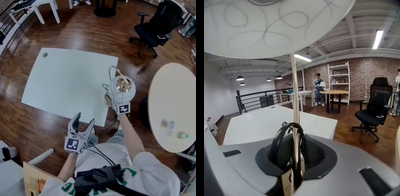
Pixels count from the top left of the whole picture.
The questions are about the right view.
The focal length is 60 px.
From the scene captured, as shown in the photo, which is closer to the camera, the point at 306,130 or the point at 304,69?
the point at 306,130

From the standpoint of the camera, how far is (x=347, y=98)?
3072mm

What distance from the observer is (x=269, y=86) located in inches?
225.29

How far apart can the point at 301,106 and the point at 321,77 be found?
261.2 centimetres

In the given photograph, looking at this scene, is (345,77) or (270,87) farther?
(270,87)

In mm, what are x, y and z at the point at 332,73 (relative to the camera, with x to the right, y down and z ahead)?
(1776, -1481, 3389)

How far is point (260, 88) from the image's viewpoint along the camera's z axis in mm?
5224

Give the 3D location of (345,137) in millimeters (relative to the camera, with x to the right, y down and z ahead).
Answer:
(891, 783, 986)

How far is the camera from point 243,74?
12.865 ft

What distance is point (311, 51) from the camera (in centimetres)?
309.2

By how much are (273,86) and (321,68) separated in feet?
15.607

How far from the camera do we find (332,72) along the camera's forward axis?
3401 millimetres

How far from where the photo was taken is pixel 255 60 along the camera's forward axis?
250.1cm

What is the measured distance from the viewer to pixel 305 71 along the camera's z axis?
15.166 ft

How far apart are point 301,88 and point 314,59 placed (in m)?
2.411

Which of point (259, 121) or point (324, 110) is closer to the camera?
point (259, 121)

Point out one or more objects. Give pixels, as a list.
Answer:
- white patterned globe (268, 23)

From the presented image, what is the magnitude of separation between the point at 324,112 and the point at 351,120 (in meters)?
0.970
